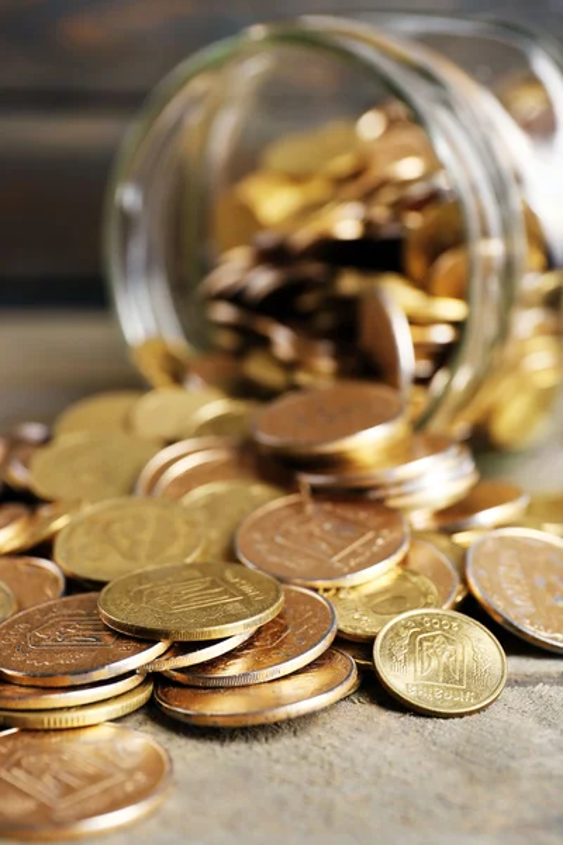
distance camera the scattered coin seen at 263,696
Give it in m.
0.182 m
Give me the width of the jar neck, please. Give it in m.
0.069 m
How much length does the scattered coin seen at 263,696 have? Give it in m.
0.024 m
